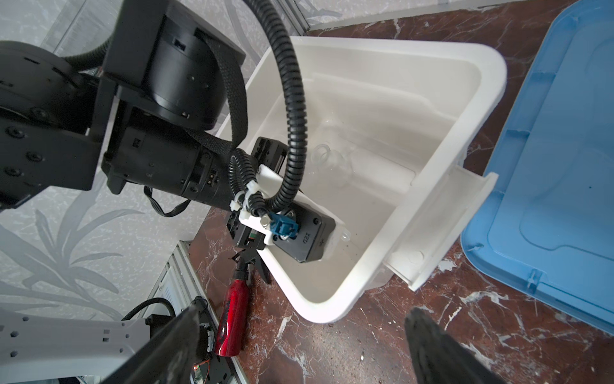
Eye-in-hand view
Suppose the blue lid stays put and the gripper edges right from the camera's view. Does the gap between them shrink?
yes
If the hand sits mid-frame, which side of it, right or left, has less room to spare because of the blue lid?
right
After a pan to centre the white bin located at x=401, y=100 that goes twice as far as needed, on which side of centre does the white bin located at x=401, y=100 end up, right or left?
left
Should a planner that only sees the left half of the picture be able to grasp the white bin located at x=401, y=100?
no
